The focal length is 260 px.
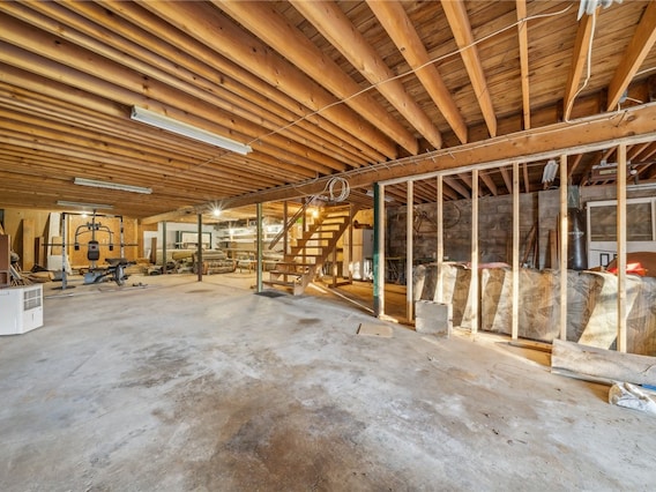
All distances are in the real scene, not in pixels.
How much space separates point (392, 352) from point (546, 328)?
2.05m

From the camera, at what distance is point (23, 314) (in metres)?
3.38

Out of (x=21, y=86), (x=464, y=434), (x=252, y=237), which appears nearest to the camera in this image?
(x=464, y=434)

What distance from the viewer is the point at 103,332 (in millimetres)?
3484

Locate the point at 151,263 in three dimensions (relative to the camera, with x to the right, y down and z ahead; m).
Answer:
(-8.65, 0.88, 12.35)

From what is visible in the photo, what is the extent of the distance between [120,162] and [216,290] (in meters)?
3.69

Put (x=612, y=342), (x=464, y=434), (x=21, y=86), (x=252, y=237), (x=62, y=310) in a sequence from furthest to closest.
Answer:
(x=252, y=237) → (x=62, y=310) → (x=612, y=342) → (x=21, y=86) → (x=464, y=434)

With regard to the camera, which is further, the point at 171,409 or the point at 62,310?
the point at 62,310

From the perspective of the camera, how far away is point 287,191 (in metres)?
5.97

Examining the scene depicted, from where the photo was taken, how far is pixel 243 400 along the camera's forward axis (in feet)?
6.45

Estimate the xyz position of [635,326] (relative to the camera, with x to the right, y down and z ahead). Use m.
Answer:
(3.20, 0.84, 2.73)

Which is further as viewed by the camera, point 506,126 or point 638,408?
point 506,126

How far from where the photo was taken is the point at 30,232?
400 inches

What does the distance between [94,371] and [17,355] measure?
121 cm

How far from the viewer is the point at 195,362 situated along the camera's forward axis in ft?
8.53

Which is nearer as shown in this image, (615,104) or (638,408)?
(638,408)

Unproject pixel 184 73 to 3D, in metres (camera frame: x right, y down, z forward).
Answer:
(-1.21, -1.45, 2.12)

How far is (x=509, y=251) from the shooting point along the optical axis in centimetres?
640

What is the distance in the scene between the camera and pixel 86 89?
2.25 meters

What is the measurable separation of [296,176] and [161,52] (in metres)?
3.45

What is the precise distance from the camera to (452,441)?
1597 millimetres

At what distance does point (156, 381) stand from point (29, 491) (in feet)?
3.35

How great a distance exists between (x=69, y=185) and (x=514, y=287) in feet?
29.1
